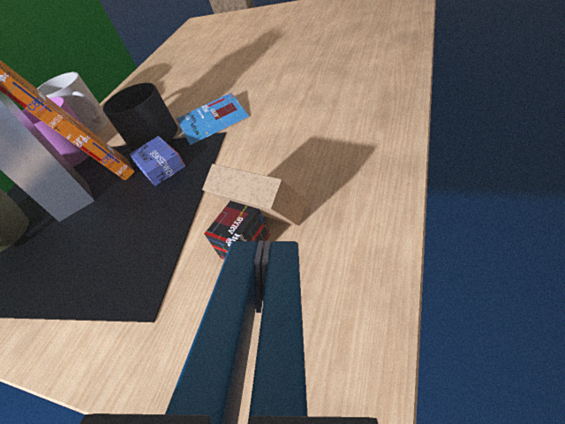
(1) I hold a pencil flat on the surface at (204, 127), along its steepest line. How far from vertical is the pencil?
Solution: 79°
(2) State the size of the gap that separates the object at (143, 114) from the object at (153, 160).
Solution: 1.3 centimeters
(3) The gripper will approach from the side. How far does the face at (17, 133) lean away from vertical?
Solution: 0°
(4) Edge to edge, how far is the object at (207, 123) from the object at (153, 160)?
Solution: 3.2 centimeters
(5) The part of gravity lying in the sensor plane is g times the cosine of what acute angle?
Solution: 46°
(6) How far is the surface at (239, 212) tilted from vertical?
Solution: 90°
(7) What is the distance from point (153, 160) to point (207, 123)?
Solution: 12.3 centimeters
